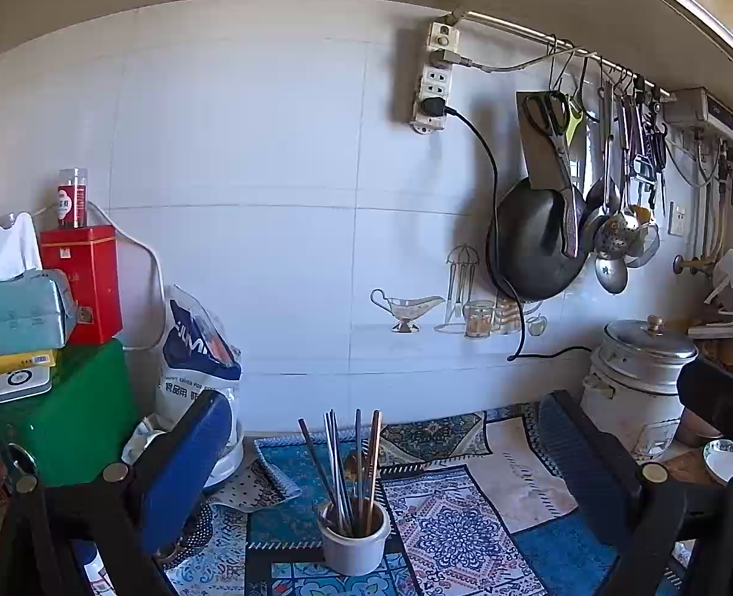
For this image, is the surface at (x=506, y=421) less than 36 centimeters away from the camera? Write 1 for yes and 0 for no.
0
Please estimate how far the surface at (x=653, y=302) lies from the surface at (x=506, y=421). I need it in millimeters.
503 millimeters
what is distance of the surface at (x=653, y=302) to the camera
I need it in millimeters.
748 millimeters
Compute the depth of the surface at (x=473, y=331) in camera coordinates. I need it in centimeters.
67.6 centimeters
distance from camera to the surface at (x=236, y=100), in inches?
20.0 inches
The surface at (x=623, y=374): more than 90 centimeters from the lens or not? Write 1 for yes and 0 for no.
0
